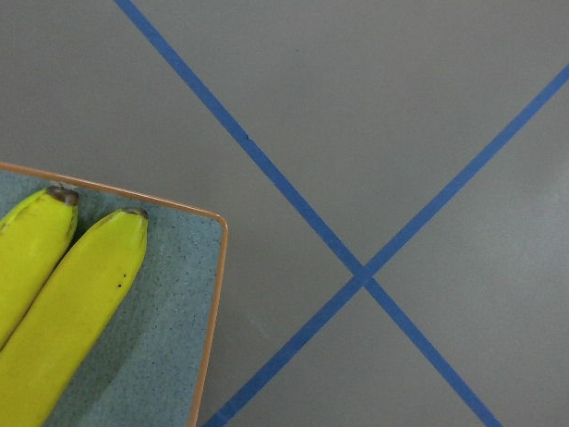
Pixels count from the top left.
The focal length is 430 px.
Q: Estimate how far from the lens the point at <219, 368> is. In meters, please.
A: 0.288
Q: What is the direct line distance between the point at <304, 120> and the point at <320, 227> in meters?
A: 0.084
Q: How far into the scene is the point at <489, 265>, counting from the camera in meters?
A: 0.341
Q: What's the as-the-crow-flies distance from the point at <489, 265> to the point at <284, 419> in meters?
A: 0.197
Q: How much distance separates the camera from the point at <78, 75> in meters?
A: 0.302
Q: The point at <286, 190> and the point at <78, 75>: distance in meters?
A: 0.168
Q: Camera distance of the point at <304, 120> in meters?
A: 0.330
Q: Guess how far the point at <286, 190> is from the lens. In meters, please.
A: 0.318
